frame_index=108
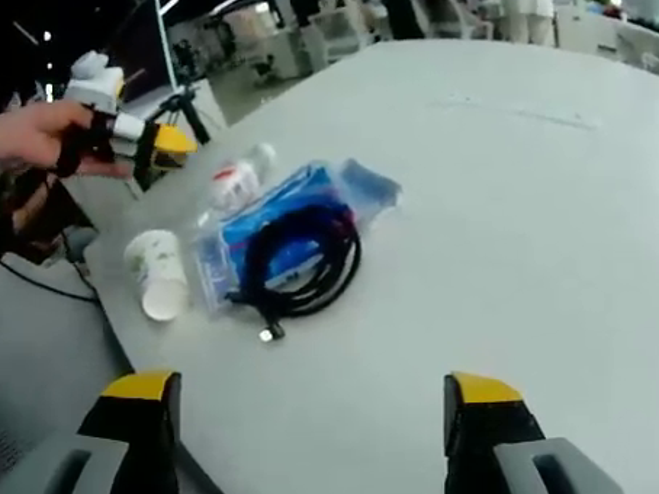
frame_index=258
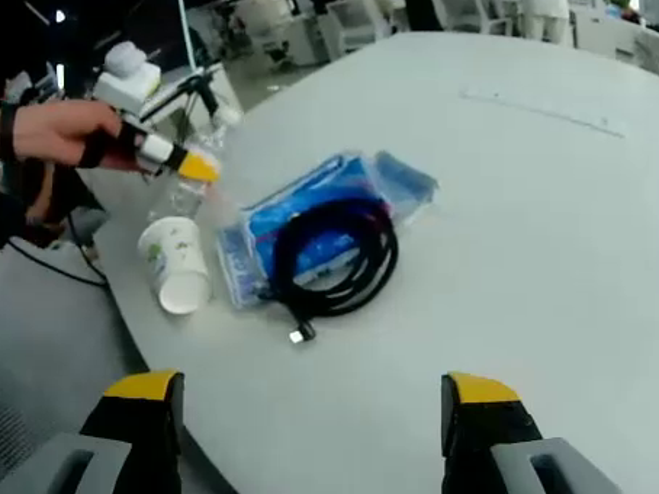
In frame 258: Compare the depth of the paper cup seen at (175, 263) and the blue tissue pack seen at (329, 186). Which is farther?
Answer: It would be the blue tissue pack.
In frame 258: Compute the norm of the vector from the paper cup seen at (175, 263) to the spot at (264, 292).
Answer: It's about 8.7 centimeters.
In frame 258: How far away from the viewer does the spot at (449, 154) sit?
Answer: 34.0 centimeters, roughly.
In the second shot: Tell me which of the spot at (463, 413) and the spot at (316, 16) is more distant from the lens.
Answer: The spot at (316, 16), by depth.
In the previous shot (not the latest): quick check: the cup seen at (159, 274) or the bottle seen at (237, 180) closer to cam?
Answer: The cup is nearer the lens.
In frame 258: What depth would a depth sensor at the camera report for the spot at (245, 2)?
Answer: It's about 338.9 centimeters away.
